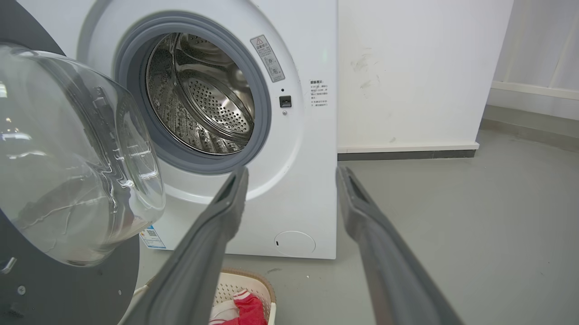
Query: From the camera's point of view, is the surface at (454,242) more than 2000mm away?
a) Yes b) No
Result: b
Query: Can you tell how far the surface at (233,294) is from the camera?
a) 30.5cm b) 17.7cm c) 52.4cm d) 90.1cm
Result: c
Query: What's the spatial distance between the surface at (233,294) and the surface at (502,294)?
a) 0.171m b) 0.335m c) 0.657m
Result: c
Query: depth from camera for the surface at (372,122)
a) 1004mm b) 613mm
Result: a
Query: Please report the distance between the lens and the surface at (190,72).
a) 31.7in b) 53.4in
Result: a
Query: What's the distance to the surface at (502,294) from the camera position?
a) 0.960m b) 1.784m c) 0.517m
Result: c
